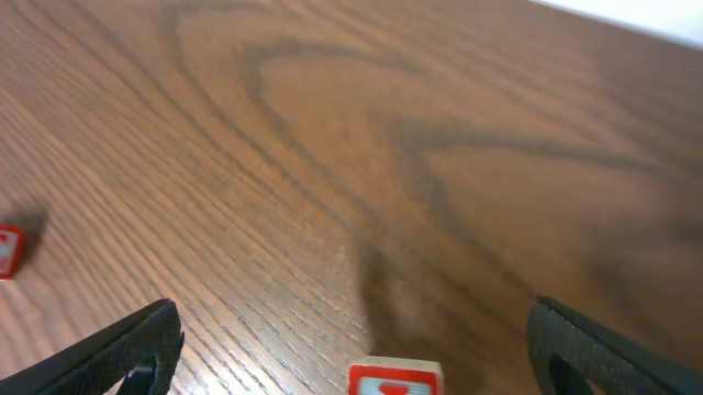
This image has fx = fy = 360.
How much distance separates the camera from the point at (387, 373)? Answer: 11.7 cm
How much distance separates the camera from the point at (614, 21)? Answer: 16.9 cm
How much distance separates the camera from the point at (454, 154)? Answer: 16.4 cm
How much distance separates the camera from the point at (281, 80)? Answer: 20.1 cm
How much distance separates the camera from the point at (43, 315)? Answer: 18.5 cm
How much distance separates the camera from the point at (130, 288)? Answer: 17.9 cm
